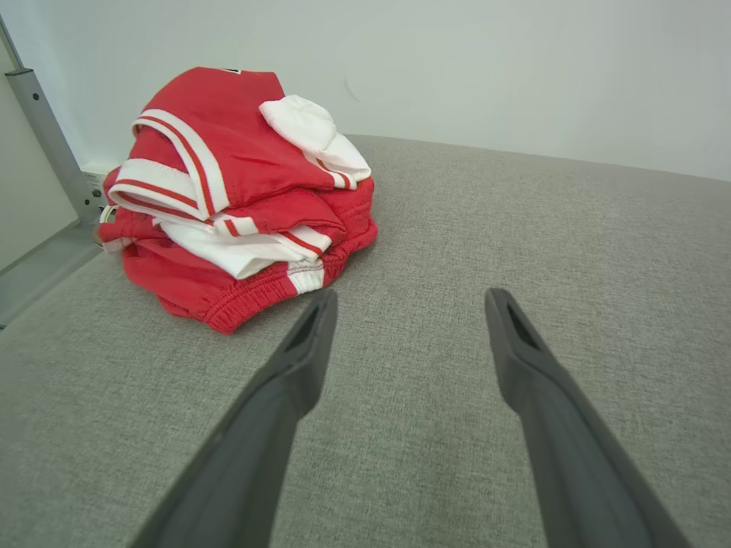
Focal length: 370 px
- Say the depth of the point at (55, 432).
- 18.6 centimeters
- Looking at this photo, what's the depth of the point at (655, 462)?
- 14.6 centimeters
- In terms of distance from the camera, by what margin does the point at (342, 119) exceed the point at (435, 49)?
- 10.2 centimeters
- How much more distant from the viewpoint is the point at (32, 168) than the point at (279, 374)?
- 65.6 centimeters
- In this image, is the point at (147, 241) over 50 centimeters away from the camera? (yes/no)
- no
